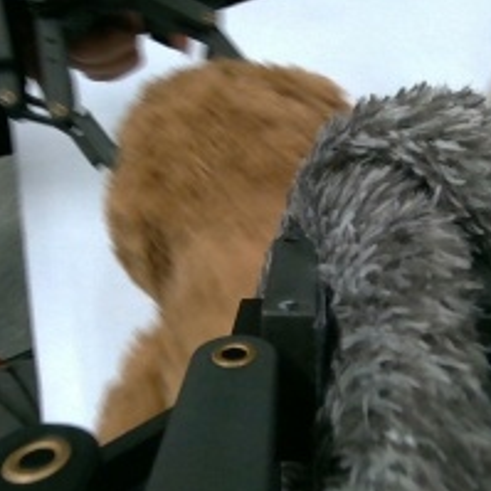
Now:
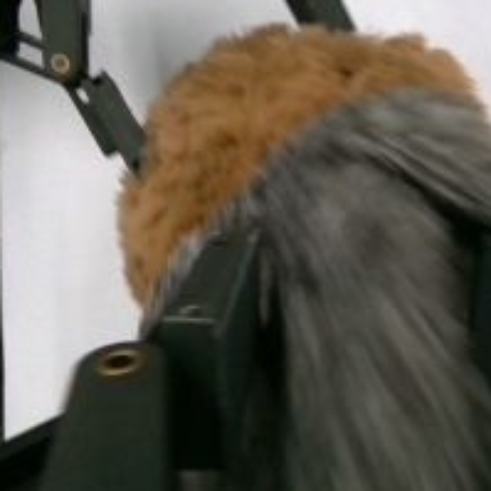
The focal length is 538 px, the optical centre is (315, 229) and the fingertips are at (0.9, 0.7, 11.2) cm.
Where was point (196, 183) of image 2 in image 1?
[160, 174]
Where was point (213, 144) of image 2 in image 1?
[167, 146]
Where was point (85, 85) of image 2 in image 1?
[77, 122]
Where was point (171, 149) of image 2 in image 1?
[137, 153]
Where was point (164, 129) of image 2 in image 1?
[130, 142]
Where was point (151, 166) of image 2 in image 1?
[125, 166]
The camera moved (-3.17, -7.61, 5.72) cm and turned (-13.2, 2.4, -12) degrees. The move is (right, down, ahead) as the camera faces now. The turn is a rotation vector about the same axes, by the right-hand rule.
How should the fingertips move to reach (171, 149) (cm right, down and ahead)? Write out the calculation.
In image 1: (137, 153)
Lens distortion: small
Corrected for the turn = (137, 153) rotated by (13.2, -2.4, 12) degrees = (133, -24)
Shift in y = -24 - 149 = -173 px
Pixels from centre = -24 - 229 = -253 px
Depth = (focal length * move down - pixels from centre * move ahead) / shift = (538 * (-7.61) - (-253) * 5.72) / (-173) = (-4094.18 - (-1447.16)) / (-173) = -2647.02 / (-173) = 15.3 cm
Right of the camera = (x - centre x) * depth / focal length = (171 - 315) * 15.3 / 538 = -4.1 cm
Down from the camera = (y - centre y) * depth / focal length = (149 - 229) * 15.3 / 538 = -2.3 cm
From the fingertips = (right, down, depth) - fingertips = (-4.1, -2.3, 15.3) - (0.9, 0.7, 11.2) = (-5.0, -3.0, 4.1) cm
Is that point where the fingertips would close? no
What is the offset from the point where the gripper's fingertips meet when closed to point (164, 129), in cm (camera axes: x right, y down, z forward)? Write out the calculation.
In image 1: (130, 142)
Lens distortion: small
Corrected for the turn = (130, 142) rotated by (13.2, -2.4, 12) degrees = (127, -38)
Shift in y = -38 - 129 = -167 px
Pixels from centre = -38 - 229 = -267 px
Depth = (focal length * move down - pixels from centre * move ahead) / shift = (538 * (-7.61) - (-267) * 5.72) / (-167) = (-4094.18 - (-1527.24)) / (-167) = -2566.94 / (-167) = 15.4 cm
Right of the camera = (x - centre x) * depth / focal length = (164 - 315) * 15.4 / 538 = -4.3 cm
Down from the camera = (y - centre y) * depth / focal length = (129 - 229) * 15.4 / 538 = -2.9 cm
From the fingertips = (right, down, depth) - fingertips = (-4.3, -2.9, 15.4) - (0.9, 0.7, 11.2) = (-5.2, -3.6, 4.2) cm
Is that point where the fingertips would close? no
